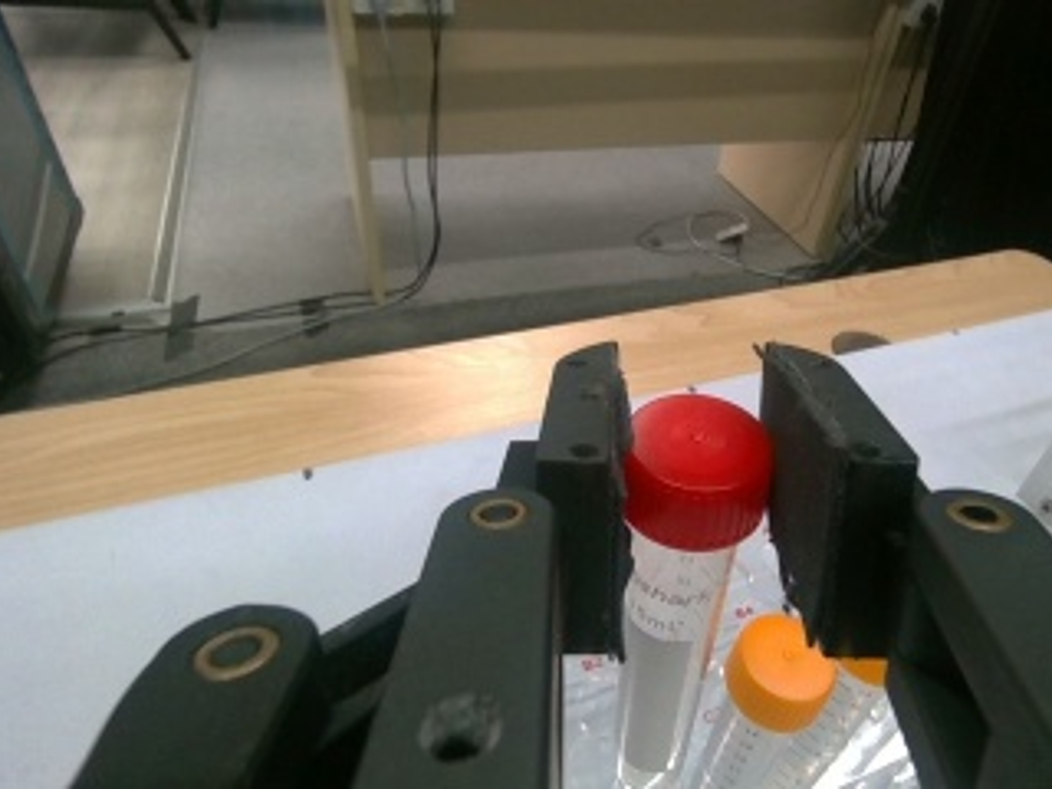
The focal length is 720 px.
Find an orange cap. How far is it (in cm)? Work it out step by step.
Location: (780, 675)
Opposite edges: (735, 652), (826, 697)
Apparent span = sqrt((826 - 735)**2 + (697 - 652)**2) = 102 px
Actual span ~ 1.9 cm
Depth = focal length * actual span / apparent span = 720 * 1.9 / 102 = 13.4 cm
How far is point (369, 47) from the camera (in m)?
1.255
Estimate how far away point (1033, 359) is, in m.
0.452
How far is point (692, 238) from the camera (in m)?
2.020
